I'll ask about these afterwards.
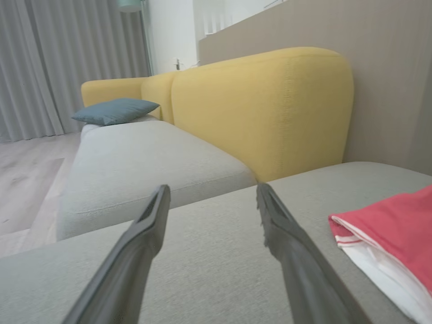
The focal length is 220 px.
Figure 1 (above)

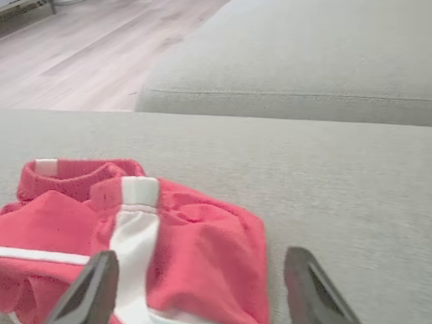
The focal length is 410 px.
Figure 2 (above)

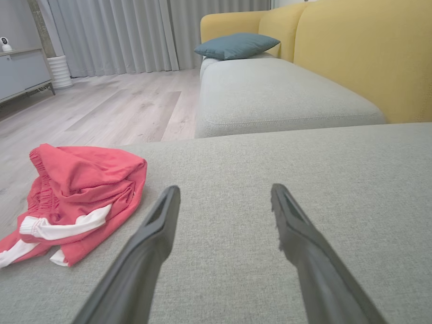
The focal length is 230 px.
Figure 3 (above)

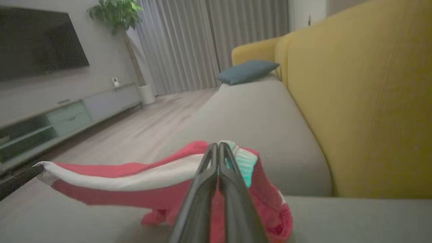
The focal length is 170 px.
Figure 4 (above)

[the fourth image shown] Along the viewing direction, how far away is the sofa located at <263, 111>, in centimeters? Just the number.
70.8
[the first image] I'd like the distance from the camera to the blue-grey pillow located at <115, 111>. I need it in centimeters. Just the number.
152.9
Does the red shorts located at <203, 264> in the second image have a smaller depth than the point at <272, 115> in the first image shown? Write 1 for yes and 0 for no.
1
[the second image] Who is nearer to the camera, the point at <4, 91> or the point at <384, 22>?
point at <384, 22>
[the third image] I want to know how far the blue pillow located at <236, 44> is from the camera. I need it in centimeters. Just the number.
162.1
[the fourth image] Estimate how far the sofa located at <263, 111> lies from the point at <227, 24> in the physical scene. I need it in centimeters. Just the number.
308.3
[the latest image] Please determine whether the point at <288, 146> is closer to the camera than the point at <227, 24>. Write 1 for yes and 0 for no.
1
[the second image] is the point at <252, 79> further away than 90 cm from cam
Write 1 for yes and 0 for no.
0
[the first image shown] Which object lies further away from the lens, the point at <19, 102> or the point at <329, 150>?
point at <19, 102>
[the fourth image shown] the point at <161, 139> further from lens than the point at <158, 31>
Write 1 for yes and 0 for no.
0
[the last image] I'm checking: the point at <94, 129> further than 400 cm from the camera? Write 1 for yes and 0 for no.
0
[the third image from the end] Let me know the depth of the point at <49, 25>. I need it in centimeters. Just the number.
282.5
